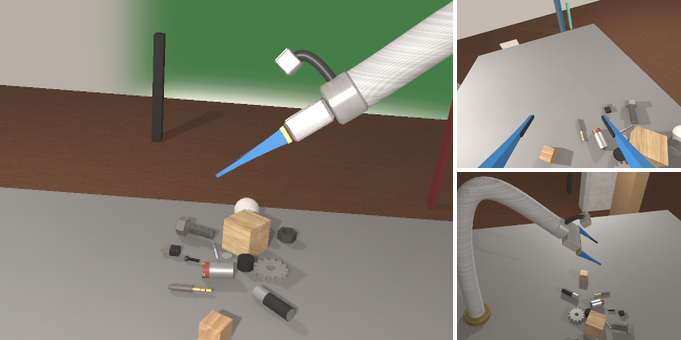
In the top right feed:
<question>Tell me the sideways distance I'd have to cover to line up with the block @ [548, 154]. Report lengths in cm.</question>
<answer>In the left-right direction, the block @ [548, 154] is displaced from the claw by 5.2cm left.</answer>
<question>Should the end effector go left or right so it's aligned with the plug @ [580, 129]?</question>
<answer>In this image, the plug @ [580, 129] sits on the gripper's right.</answer>
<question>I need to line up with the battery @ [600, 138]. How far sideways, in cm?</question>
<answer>Lining my fingers up with the battery @ [600, 138] takes a sideways move of 8.7cm right.</answer>
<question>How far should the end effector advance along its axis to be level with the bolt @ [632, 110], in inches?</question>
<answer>In the gripper's forward direction, the gap from the tips to the bolt @ [632, 110] measures 6.5in.</answer>
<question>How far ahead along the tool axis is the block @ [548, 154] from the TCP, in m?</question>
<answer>In the pointing direction, the distance still to close between the jaws and the block @ [548, 154] is 0.103m.</answer>
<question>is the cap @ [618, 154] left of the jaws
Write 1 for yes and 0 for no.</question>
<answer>0</answer>
